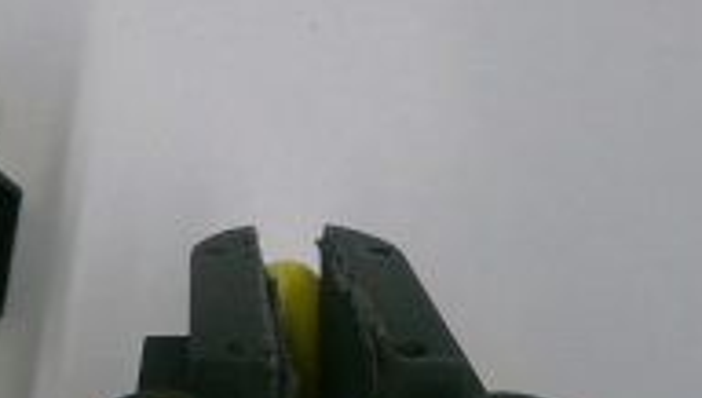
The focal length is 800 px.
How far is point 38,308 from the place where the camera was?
0.154 meters

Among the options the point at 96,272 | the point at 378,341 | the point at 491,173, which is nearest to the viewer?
the point at 378,341

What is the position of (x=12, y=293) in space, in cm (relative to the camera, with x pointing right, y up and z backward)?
(-6.9, -1.9, -15.4)

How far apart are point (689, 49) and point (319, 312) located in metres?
0.135

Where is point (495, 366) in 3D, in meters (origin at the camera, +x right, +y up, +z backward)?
(0.028, -0.034, -0.165)

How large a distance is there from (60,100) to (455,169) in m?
0.088

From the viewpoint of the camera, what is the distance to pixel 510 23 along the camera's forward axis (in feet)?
0.628

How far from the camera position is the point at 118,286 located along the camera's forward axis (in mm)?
158

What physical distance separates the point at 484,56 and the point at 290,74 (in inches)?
1.73

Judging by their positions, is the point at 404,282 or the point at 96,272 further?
the point at 96,272

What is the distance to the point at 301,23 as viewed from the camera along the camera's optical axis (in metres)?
0.184

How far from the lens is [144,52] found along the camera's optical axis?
0.176 meters

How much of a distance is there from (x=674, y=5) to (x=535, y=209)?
2.44 inches

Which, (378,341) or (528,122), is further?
(528,122)

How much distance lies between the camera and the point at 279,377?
0.261 feet

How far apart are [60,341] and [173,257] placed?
2.9 centimetres

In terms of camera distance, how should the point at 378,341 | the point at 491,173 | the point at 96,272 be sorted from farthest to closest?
the point at 491,173
the point at 96,272
the point at 378,341

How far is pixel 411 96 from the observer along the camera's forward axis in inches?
7.15

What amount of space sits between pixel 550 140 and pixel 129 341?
10.0 centimetres

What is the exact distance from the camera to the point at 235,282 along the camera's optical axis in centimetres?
9.0

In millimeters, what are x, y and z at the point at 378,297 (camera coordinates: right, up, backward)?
(3, -11, -87)

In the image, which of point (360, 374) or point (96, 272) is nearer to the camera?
point (360, 374)

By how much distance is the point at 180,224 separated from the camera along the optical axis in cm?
16.4
